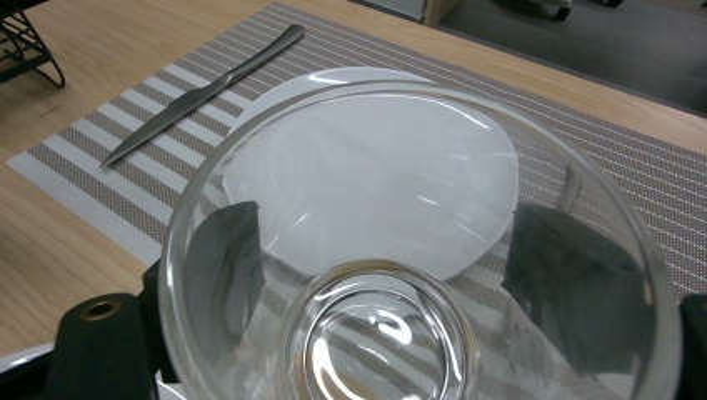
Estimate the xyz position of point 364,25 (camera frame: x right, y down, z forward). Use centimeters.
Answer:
(1.4, -18.6, 38.5)

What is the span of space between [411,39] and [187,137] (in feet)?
0.795

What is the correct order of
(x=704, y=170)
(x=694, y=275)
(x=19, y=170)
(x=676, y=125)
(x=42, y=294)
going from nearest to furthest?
(x=42, y=294), (x=694, y=275), (x=19, y=170), (x=704, y=170), (x=676, y=125)

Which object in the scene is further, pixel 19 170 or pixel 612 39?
pixel 612 39

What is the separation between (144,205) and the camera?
0.237 meters

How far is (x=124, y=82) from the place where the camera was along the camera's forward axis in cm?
31.2

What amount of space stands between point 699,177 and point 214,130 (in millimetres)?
373

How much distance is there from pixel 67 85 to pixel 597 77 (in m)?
1.635

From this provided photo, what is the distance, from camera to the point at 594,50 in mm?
1480

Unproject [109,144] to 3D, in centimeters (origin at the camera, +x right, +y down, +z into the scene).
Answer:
(-18.1, -4.2, 26.8)

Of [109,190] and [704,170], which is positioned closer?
[109,190]

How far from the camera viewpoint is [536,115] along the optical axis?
307 mm

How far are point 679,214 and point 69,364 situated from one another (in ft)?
1.104

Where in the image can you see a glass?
[401, 250]

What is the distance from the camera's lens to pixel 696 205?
0.256 metres

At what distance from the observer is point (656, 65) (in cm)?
143.3

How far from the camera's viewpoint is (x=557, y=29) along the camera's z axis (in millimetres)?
1568

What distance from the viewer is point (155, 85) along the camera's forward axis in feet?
1.020
